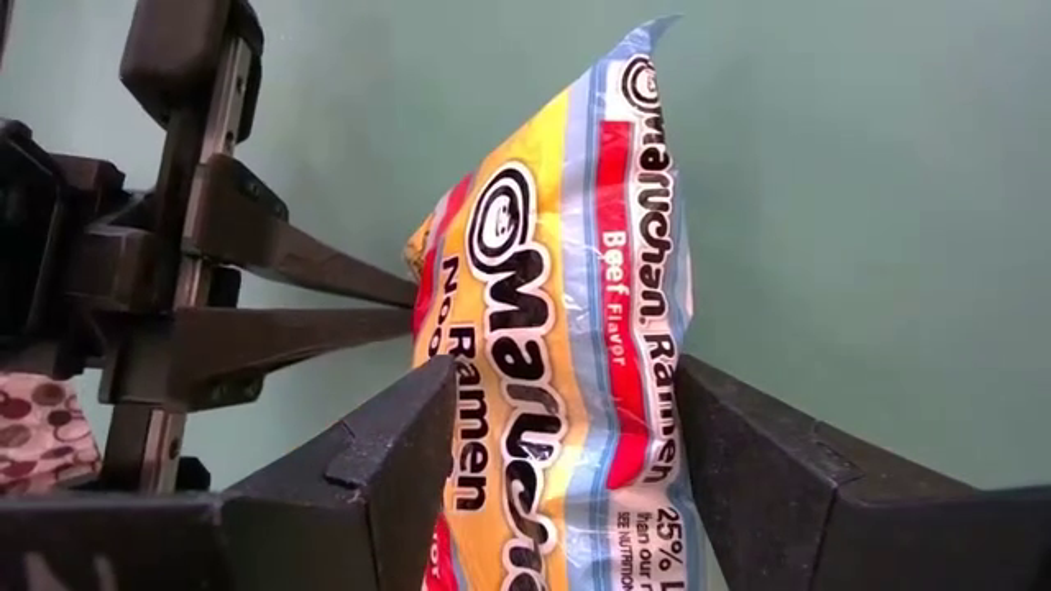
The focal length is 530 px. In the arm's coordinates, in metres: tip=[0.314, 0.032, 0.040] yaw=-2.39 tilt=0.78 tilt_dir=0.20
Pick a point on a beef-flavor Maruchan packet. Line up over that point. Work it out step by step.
Beef-flavor Maruchan packet: pixel (565, 329)
Spot straight below the gripper: (575, 387)
Gap right in the picture ≈ 0.005 m
Gap up in the picture ≈ 0.012 m
Picture right, in the arm's axes = (cos(yaw), sin(yaw)) = (cos(-2.39), sin(-2.39)) = (-0.731, -0.683)
Picture up, in the arm's axes = (-sin(yaw), cos(yaw)) = (0.683, -0.731)
Move = gap right * picture right + gap up * picture up = 0.005 * (-0.731, -0.683) + 0.012 * (0.683, -0.731) = (0.005, -0.012) m
Goal = tip + move = (0.314, 0.032) + (0.005, -0.012) = (0.319, 0.020) m
Distance to move = sqrt(0.005^2 + (-0.012)^2) = 0.013 m
Lined up to begin with (within 0.02 m)? 0.013 < 0.02, so yes
